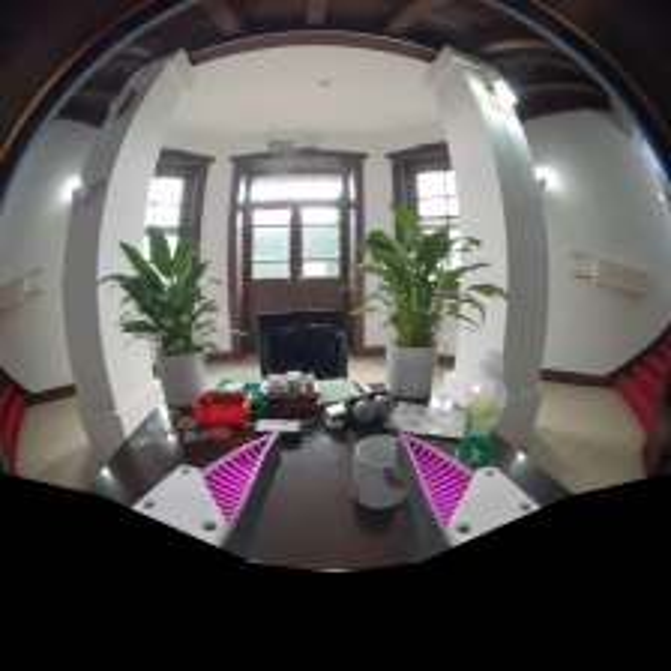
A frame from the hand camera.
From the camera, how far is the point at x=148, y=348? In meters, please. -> Approx. 1.394 m
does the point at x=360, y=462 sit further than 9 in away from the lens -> Yes
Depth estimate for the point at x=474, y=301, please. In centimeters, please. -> Approx. 71.4 cm
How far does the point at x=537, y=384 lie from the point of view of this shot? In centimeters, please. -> Approx. 122.6 cm
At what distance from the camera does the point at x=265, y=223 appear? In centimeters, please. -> Approx. 358.8 cm
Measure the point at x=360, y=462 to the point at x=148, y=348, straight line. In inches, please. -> Approx. 65.4 in
